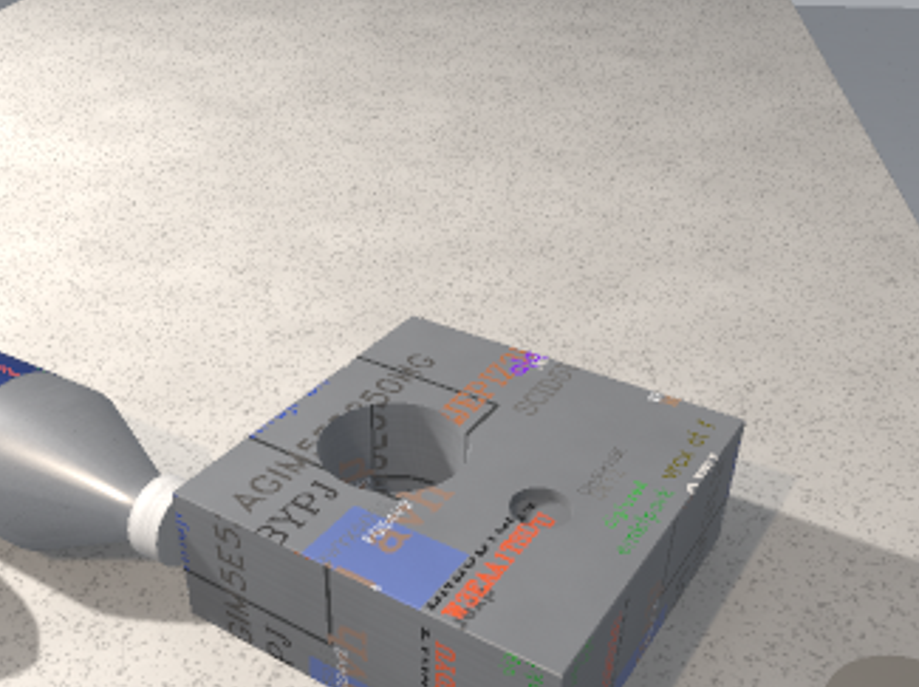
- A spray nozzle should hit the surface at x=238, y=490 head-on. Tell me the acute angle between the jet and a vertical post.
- 0°.
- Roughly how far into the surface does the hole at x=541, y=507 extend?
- 5 mm.
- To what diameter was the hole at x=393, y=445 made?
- 53 mm.
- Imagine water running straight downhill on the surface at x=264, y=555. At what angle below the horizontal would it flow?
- 89°.
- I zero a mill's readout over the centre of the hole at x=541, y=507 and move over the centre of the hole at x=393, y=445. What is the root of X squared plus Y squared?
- 58 mm.
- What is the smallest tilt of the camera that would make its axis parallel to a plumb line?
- 60°.
